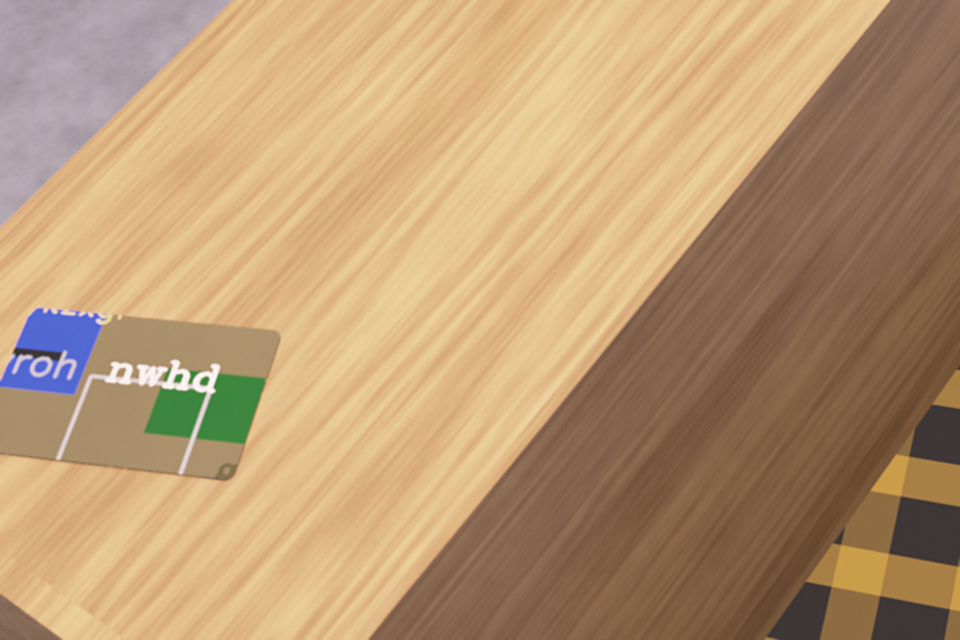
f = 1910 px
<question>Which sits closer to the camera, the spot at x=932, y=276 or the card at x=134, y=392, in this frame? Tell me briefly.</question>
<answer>The card at x=134, y=392, I think.</answer>
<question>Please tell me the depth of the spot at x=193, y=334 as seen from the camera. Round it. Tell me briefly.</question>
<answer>Roughly 23 in from the viewpoint.</answer>
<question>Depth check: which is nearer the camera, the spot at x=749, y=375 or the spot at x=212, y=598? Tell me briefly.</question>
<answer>the spot at x=212, y=598</answer>
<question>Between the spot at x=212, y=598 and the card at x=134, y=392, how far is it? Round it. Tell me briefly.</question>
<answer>About 3 in.</answer>
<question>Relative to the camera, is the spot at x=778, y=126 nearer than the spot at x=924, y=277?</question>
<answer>Yes.</answer>
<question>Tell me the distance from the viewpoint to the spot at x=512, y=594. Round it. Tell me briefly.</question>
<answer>Somewhere near 23 in.</answer>
